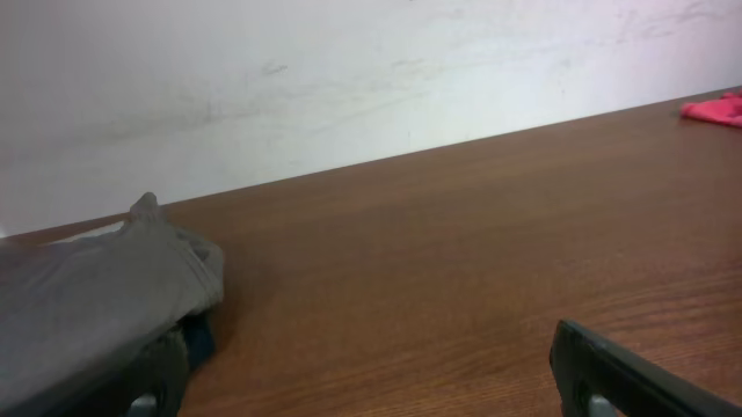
The grey garment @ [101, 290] lies roughly 29 centimeters from the fingertips.
